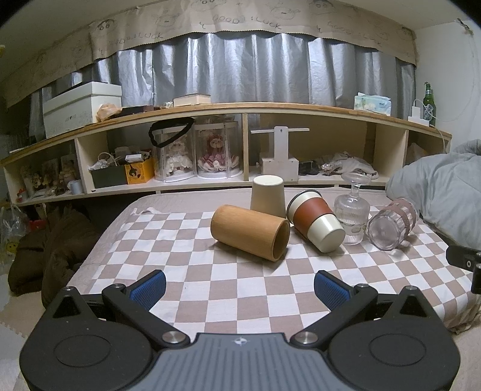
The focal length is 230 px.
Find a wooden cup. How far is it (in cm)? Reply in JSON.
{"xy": [259, 234], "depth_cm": 34.4}
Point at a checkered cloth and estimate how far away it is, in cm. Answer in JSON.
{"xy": [221, 288], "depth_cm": 31.8}
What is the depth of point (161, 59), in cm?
87.2
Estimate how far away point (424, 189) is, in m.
0.58
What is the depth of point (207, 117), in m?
0.79
